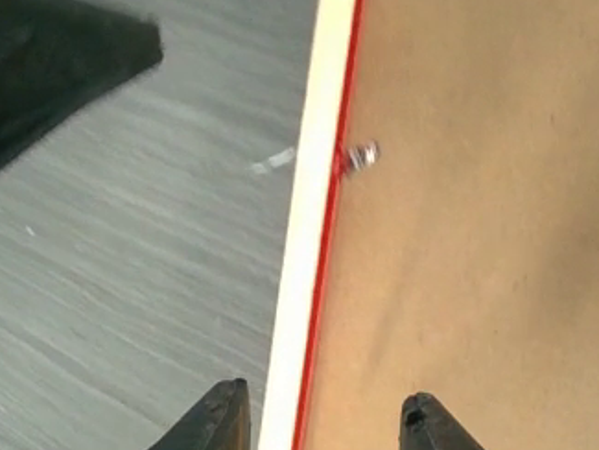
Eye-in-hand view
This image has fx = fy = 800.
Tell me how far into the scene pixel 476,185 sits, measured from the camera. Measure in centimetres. I'd estimate 29 centimetres.
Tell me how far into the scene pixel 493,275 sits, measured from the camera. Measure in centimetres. I'd estimate 29 centimetres.
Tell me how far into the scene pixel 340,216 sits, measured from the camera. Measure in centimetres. I'd estimate 32 centimetres.
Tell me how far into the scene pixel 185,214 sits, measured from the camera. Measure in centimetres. I'd estimate 38 centimetres.
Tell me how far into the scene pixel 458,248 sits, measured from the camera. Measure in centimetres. I'd estimate 30 centimetres.
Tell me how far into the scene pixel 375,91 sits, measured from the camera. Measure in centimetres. I'd estimate 31 centimetres.
